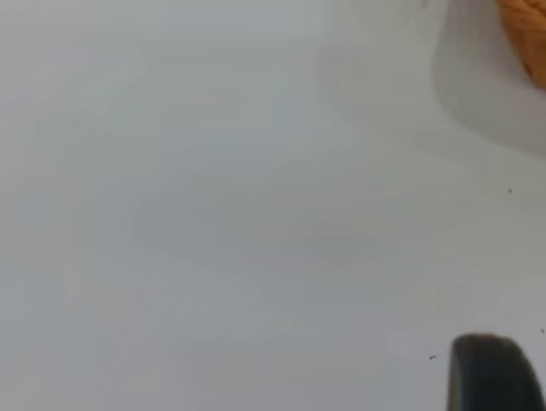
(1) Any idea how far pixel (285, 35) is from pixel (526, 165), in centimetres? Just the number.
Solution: 14.2
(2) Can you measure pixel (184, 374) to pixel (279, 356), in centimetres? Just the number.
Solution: 4.3
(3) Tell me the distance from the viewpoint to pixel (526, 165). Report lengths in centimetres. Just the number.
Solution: 52.6
